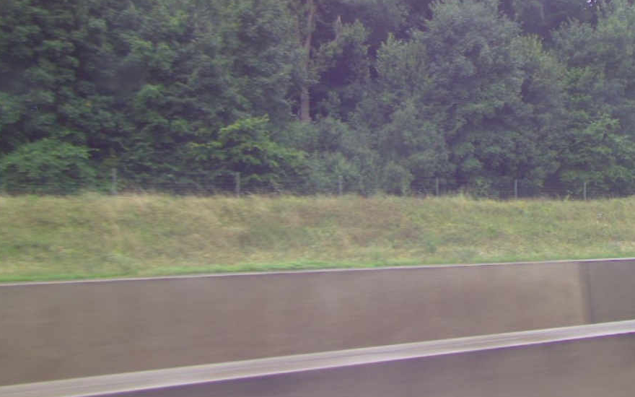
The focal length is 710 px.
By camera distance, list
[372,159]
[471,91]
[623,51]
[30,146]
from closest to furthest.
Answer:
[30,146]
[372,159]
[471,91]
[623,51]

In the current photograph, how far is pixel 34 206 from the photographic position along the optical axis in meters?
26.1

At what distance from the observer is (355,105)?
2474 inches

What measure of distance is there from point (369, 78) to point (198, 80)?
27.3 m

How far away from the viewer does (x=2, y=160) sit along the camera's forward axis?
33.4 m

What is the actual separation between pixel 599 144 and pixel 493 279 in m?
45.6

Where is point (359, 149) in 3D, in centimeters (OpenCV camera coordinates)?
(271, -292, 4451)

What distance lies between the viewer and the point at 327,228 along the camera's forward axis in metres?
28.7

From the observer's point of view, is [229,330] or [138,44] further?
[138,44]

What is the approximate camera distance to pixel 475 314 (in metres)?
6.10

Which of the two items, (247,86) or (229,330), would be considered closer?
(229,330)

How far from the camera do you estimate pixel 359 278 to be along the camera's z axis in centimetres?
570

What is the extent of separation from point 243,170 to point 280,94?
204 inches

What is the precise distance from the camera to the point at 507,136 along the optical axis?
46948 millimetres

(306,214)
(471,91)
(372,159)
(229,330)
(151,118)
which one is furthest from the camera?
(471,91)

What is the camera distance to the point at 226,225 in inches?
1074

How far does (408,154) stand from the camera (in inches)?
1705

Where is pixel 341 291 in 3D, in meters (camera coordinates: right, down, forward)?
(0.20, 0.72, 5.69)

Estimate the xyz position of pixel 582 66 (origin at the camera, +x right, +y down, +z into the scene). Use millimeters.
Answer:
(19748, -9488, 51128)

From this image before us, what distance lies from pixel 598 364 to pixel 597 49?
54248mm

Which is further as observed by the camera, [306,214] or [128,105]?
[128,105]

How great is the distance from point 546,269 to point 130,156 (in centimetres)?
3207

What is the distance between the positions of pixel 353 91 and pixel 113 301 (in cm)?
5495
